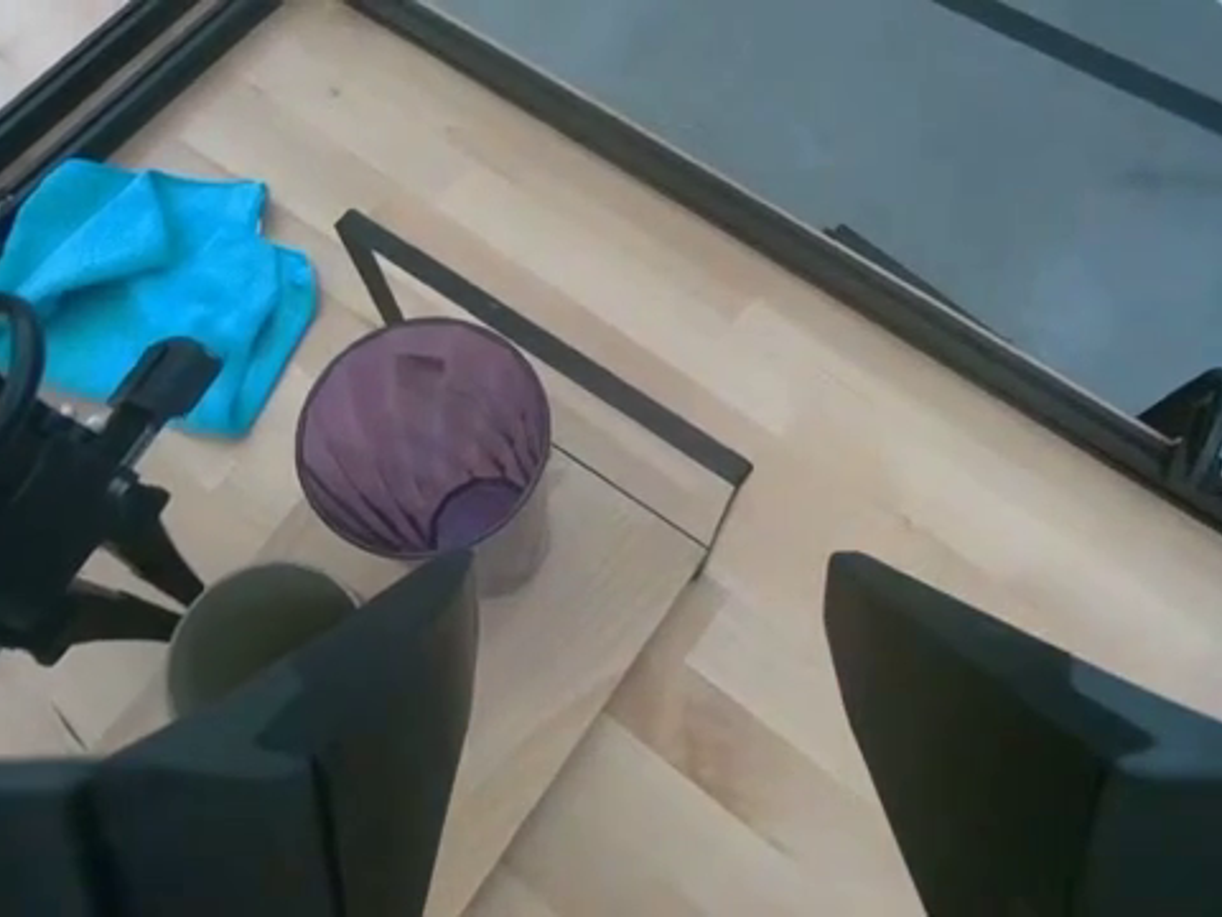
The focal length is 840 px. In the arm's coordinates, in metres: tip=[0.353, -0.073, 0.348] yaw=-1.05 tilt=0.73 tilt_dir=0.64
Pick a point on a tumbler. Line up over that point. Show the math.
Tumbler: pixel (423, 447)
Going straight down, the gripper lands at: (682, 738)
Gap right in the image ~ -0.115 m
Gap up in the image ~ 0.123 m
Image right, in the arm's axes = (cos(yaw), sin(yaw)) = (cos(-1.05), sin(-1.05)) = (0.498, -0.867)
Image up, in the arm's axes = (-sin(yaw), cos(yaw)) = (0.867, 0.498)
Move = gap right * image right + gap up * image up = -0.115 * (0.498, -0.867) + 0.123 * (0.867, 0.498) = (0.049, 0.161) m
Goal = tip + move = (0.353, -0.073) + (0.049, 0.161) = (0.402, 0.088) m
Distance to move = sqrt(0.049**2 + 0.161**2) = 0.168 m
Lined up already (within 0.02 m)? 0.168 >= 0.02, so no
